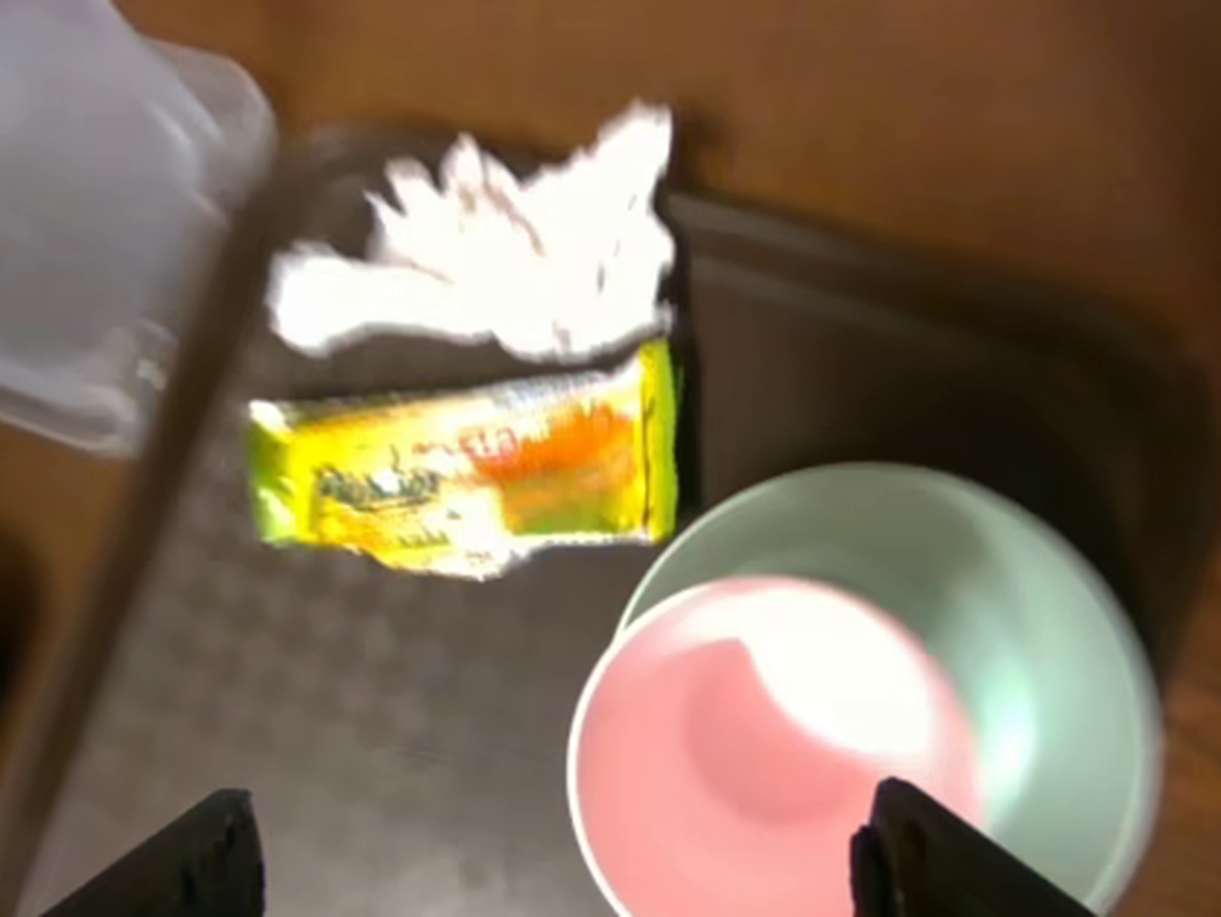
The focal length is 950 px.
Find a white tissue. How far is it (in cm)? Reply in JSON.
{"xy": [524, 264], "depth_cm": 28.2}
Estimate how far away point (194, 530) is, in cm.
31.1
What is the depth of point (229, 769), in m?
0.30
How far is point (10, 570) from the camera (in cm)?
32.7
